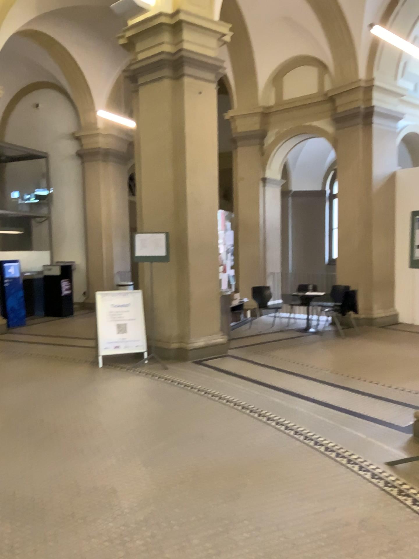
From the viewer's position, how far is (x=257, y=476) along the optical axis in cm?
319

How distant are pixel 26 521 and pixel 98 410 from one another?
5.86 feet

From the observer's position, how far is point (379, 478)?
10.3 feet

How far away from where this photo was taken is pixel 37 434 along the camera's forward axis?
156 inches

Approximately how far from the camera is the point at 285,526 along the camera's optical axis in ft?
8.65

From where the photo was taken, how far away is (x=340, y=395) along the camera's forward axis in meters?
4.86

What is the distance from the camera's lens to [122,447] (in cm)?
367

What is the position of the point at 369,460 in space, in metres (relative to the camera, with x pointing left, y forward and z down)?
(-1.15, 3.39, 1.32)

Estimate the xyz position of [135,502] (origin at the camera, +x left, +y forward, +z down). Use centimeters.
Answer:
(47, 290, 139)

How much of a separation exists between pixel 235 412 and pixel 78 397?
1.68 metres

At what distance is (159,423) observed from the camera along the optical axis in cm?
415

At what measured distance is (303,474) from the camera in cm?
321

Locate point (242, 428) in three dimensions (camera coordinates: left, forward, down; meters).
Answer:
(-0.28, 4.05, 1.30)

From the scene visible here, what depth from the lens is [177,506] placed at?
2846mm
